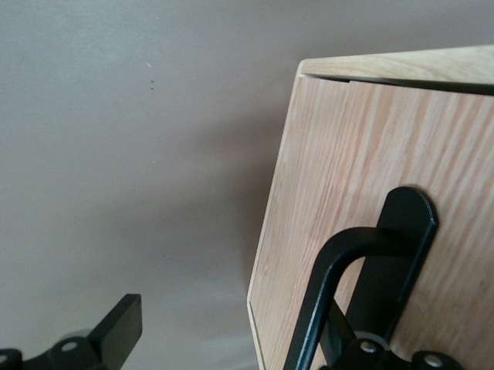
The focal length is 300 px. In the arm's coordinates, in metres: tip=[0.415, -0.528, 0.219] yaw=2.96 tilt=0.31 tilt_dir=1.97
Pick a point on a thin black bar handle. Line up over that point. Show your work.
Thin black bar handle: pixel (327, 289)
Going straight down, the gripper lands at: (206, 161)
Gap right in the image: about 0.041 m
Gap up in the image: about 0.023 m (measured in the arm's xy plane; from this camera angle, the point appears below the landing spot)
Image right, in the arm's axes = (cos(yaw), sin(yaw)) = (cos(2.96), sin(2.96)) = (-0.984, 0.181)
Image up, in the arm's axes = (-sin(yaw), cos(yaw)) = (-0.181, -0.984)
Move = gap right * image right + gap up * image up = 0.041 * (-0.984, 0.181) + 0.023 * (-0.181, -0.984) = (-0.045, -0.015) m
Target = tip + move = (0.415, -0.528) + (-0.045, -0.015) = (0.370, -0.543) m
Length of the move = sqrt((-0.045)^2 + (-0.015)^2) = 0.047 m
Lined up before the move (within 0.02 m)? 0.047 >= 0.02, so no
